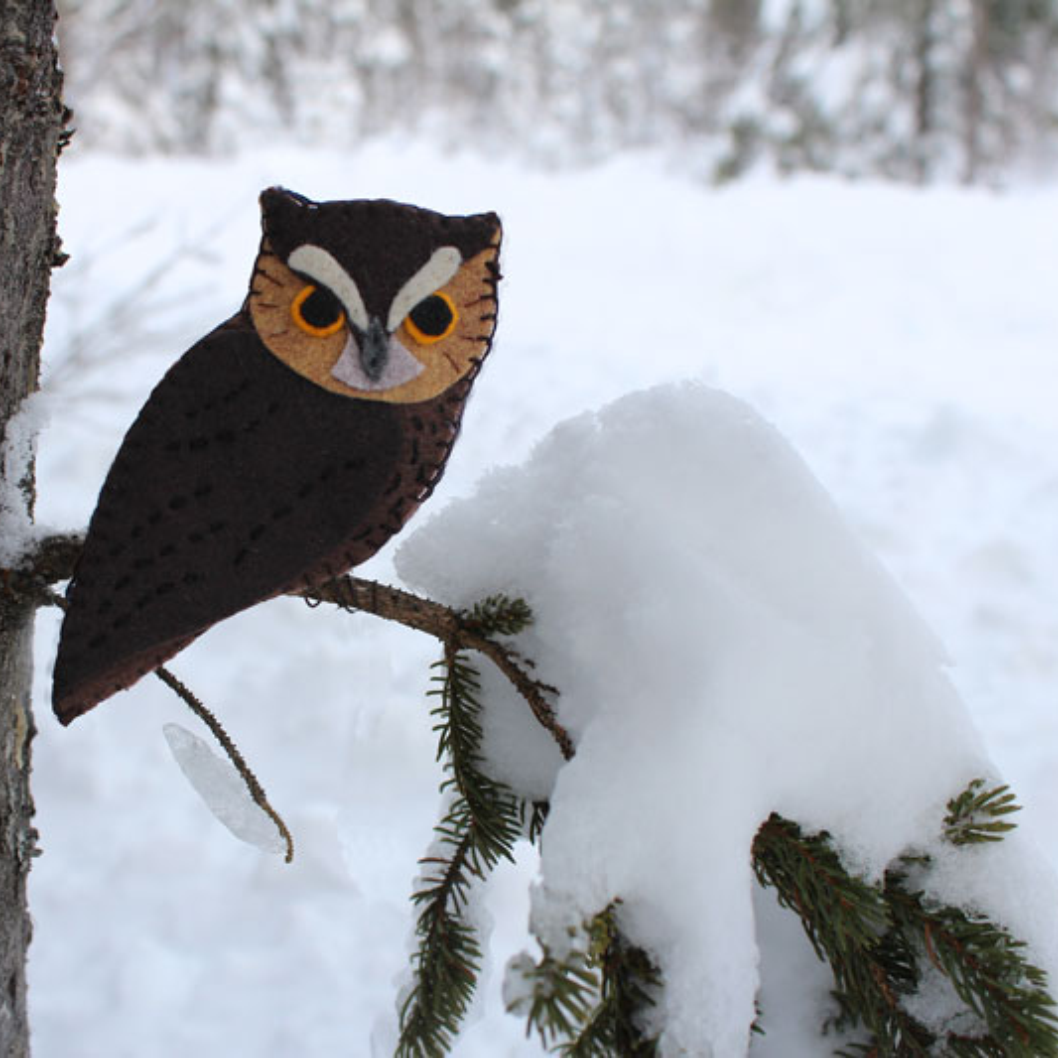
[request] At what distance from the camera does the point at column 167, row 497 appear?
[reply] 31.3 cm
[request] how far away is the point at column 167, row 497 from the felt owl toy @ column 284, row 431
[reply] 2.9 cm
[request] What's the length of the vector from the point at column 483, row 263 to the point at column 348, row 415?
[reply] 4.5 cm
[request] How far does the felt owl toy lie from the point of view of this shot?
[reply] 31.8 cm
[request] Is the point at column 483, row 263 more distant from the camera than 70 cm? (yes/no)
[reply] No
